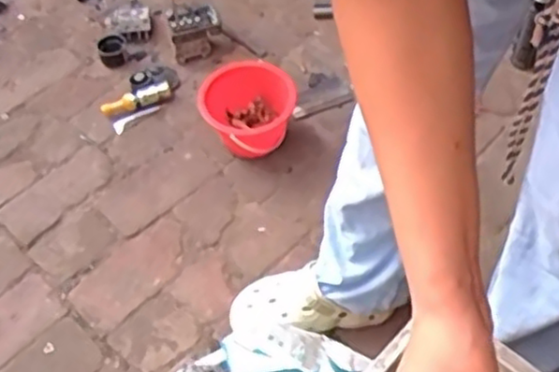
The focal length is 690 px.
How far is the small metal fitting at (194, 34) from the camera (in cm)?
159.4
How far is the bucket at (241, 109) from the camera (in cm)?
137.4
